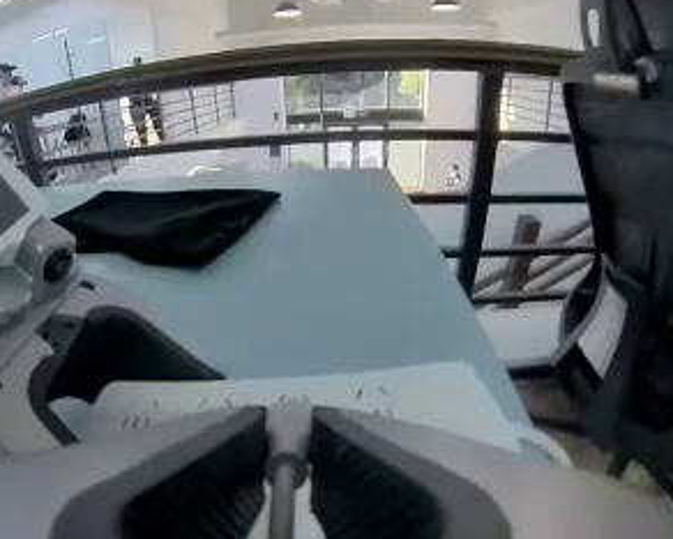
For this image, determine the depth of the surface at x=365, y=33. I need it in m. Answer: I'd say 5.088 m.
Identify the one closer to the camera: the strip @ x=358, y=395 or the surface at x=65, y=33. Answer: The strip @ x=358, y=395 is closest.
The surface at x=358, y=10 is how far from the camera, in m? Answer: That's 4.803 m.
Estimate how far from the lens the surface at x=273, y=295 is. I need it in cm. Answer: Maybe 31.5 cm.
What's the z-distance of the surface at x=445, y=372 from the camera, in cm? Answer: 19.7 cm from the camera.
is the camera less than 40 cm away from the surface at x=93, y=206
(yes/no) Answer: no
